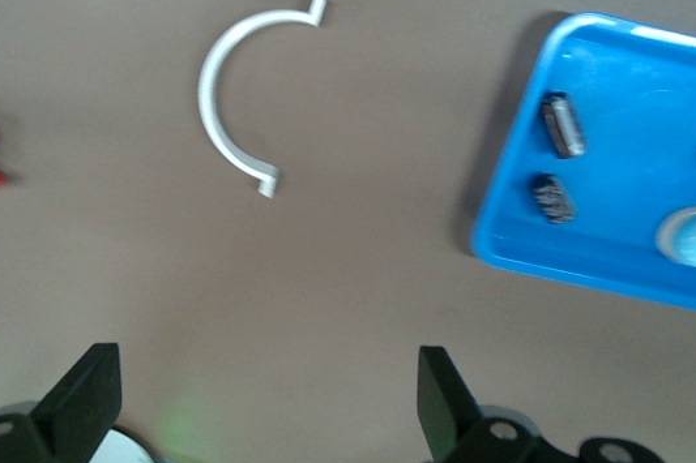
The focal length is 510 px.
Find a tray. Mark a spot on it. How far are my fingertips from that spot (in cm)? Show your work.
Where the fingertips would meet: at (268, 372), depth ~ 16.4 cm
Tray: at (637, 81), depth ~ 49.3 cm
Ahead = object depth - fingertip depth = 49.3 - 16.4 = 32.9 cm
Right of the fingertips ~ 34.2 cm
Down from the fingertips ~ -16.1 cm
Distance = sqrt(ahead**2 + right**2 + down**2) = sqrt(32.9**2 + 34.2**2 + (-16.1)**2) = 50.1 cm
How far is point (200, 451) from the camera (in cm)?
66.9
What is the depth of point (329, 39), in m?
0.49
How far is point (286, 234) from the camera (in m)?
0.56
